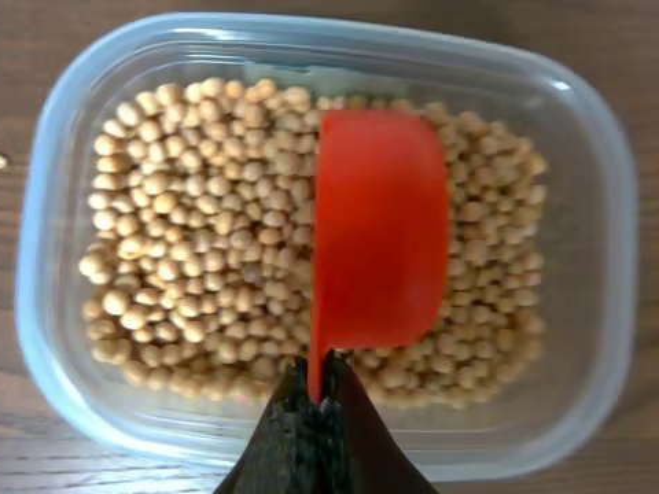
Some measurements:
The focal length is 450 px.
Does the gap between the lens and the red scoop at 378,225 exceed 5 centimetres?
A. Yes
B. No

A

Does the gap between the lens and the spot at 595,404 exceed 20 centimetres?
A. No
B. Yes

A

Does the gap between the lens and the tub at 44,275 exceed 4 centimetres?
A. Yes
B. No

A

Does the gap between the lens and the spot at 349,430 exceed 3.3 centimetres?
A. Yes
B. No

A

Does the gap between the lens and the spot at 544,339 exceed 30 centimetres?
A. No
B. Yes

A

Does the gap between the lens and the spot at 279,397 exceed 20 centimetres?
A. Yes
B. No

B

